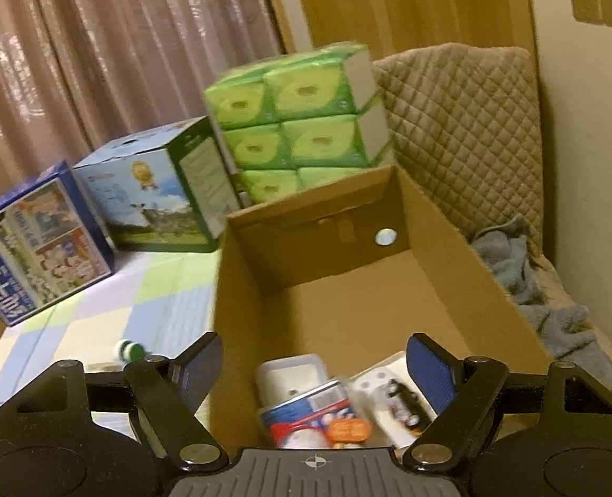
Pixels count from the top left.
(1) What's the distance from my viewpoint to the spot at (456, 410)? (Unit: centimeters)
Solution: 7.0 centimeters
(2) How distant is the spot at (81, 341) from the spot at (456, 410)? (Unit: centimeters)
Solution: 64.4 centimeters
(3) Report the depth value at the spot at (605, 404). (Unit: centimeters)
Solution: 6.1 centimeters
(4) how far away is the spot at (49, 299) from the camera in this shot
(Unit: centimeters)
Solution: 66.3 centimeters
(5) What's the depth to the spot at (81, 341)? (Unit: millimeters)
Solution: 562 millimeters
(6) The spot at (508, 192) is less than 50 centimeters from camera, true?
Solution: no
